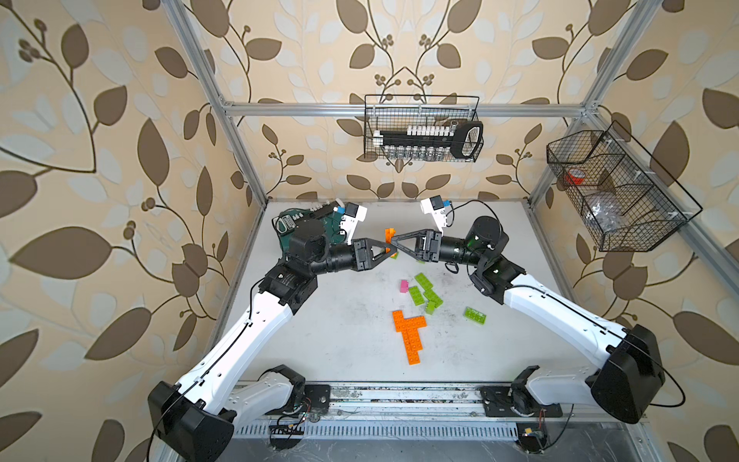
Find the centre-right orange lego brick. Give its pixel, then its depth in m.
(415, 342), 0.845 m
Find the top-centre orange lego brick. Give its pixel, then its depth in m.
(411, 323), 0.874 m
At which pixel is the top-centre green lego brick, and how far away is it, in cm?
(421, 278), 99.3 cm
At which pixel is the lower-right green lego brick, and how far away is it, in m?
(476, 316), 0.904 m
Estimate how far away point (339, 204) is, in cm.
112.3
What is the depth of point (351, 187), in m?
1.217
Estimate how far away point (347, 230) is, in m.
0.603
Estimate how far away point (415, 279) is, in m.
0.994
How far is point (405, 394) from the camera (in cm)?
76.8
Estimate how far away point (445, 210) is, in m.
0.627
